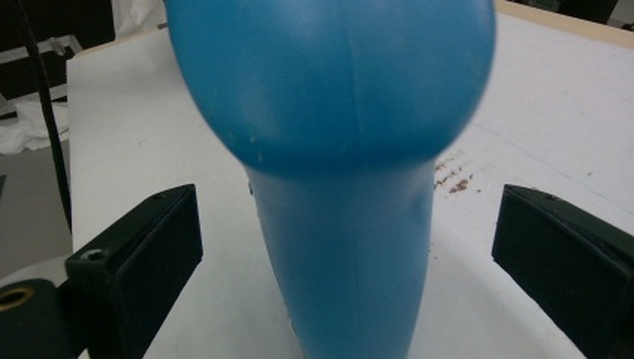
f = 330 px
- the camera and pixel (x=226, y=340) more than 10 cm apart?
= yes
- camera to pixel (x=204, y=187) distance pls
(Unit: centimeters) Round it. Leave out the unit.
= 24
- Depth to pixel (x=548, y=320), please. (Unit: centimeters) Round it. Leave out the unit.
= 15
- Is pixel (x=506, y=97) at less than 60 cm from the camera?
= yes
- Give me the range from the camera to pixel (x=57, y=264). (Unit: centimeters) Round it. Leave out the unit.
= 36
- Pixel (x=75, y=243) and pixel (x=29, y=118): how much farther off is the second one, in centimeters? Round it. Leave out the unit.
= 130
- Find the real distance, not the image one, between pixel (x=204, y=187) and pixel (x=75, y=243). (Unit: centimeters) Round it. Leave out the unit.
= 9
